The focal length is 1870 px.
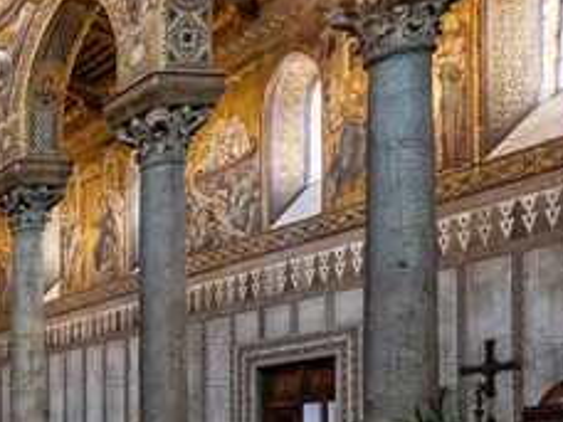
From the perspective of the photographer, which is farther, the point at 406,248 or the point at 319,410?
the point at 319,410

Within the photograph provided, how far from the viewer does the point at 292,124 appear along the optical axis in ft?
84.3

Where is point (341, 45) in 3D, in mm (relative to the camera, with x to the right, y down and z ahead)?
(764, -2093, 23778)

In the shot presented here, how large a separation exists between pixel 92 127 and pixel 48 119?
328 inches

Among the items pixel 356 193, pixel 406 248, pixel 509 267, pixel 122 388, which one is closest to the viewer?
pixel 406 248

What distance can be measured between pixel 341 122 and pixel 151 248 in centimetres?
473

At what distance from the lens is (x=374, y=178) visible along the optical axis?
14253mm

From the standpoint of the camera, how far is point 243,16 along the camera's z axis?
26.7 metres

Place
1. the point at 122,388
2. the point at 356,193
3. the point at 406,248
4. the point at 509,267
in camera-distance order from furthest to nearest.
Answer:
1. the point at 122,388
2. the point at 356,193
3. the point at 509,267
4. the point at 406,248

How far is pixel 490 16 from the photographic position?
2052 cm

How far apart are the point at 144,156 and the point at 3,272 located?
18.2 m

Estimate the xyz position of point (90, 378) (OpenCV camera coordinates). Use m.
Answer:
(-3.28, 2.88, 32.11)

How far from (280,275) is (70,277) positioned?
9.19 m

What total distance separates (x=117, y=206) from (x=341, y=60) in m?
8.64

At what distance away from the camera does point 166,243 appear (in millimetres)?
19675

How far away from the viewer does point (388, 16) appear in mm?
14323

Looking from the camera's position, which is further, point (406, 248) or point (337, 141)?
point (337, 141)

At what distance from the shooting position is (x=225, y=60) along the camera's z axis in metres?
27.4

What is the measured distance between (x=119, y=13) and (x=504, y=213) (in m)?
4.78

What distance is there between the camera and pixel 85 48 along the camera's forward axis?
97.5 feet

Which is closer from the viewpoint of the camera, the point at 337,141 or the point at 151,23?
the point at 151,23

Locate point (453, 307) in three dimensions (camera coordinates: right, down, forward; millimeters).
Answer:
(1854, 1042, 20579)

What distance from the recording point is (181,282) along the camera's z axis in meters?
19.7
